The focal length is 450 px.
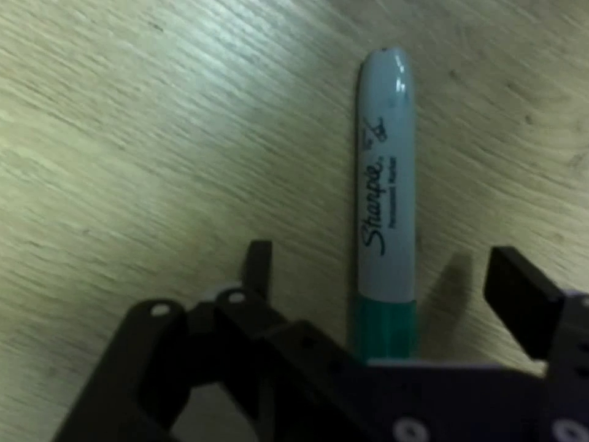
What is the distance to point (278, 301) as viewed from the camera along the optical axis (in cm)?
17.5

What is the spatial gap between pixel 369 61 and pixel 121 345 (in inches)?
4.96

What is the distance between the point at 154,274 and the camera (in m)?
0.160

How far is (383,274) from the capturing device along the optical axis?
0.169 metres

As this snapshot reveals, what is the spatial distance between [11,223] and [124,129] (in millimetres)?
48

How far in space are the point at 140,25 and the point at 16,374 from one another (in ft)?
0.417

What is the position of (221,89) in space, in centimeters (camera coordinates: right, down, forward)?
(-2.6, -4.7, 16.0)

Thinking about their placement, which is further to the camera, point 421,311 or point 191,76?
point 421,311

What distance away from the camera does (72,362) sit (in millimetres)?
158

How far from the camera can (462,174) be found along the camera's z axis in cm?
18.4

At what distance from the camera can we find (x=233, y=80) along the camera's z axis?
161 mm

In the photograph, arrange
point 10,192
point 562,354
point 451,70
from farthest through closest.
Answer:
point 451,70, point 10,192, point 562,354

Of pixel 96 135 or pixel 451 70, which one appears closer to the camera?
pixel 96 135

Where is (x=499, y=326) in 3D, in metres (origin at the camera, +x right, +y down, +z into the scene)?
(0.088, 0.045, 0.194)

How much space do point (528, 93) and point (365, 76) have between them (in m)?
0.071

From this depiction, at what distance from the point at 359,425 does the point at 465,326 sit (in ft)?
0.448

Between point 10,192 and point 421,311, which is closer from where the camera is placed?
point 10,192

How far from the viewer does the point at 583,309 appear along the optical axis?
0.116 meters

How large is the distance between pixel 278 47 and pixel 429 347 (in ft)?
0.442

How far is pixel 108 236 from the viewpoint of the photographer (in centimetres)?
15.5

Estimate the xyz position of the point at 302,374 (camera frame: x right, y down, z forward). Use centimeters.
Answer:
(0.2, 2.9, 8.4)

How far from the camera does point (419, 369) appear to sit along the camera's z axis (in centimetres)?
9.5

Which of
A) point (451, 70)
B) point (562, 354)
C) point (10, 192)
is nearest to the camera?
point (562, 354)
